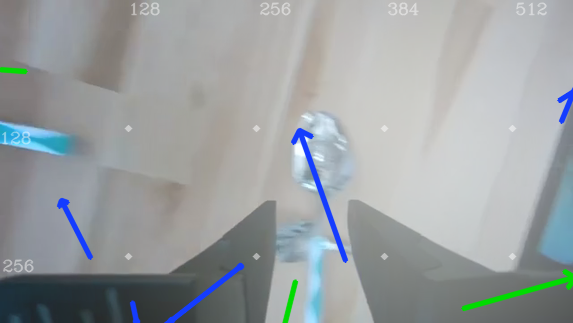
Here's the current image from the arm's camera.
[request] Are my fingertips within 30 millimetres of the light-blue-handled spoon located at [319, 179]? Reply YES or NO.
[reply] NO
